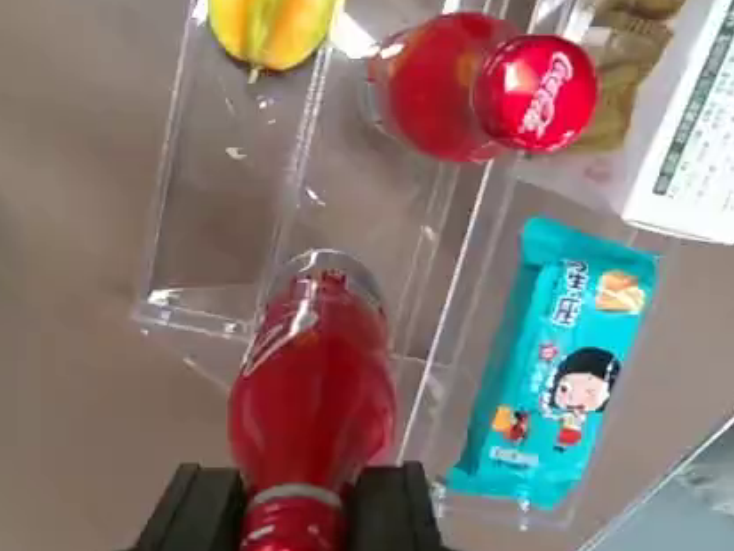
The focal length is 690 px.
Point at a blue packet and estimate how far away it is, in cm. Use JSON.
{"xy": [578, 303], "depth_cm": 25.9}
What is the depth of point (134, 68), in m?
0.398
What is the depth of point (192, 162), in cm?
41.5
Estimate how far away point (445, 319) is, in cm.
45.9
